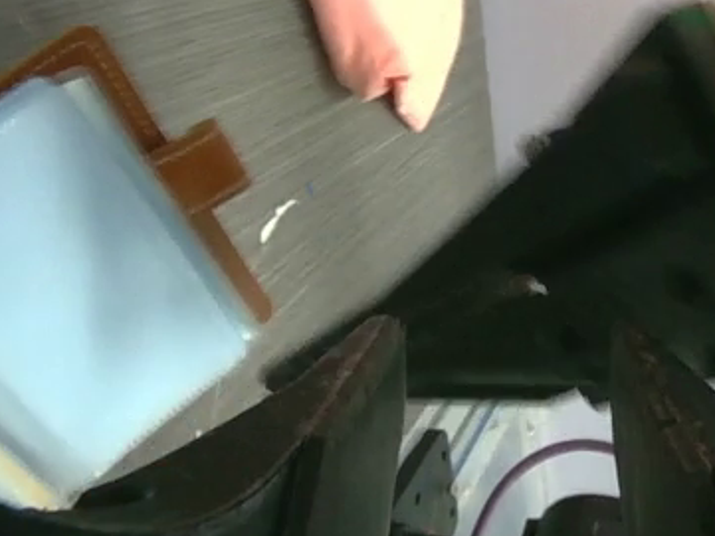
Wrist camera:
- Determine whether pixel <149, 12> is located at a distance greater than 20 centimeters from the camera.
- yes
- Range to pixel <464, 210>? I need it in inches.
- about 21.3 inches
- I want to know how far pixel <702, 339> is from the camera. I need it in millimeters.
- about 150 millimeters
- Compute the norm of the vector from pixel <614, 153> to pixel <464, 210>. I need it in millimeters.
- about 391 millimeters
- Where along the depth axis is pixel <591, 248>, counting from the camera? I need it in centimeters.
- about 16.1 centimeters
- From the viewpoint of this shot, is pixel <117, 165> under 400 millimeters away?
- yes
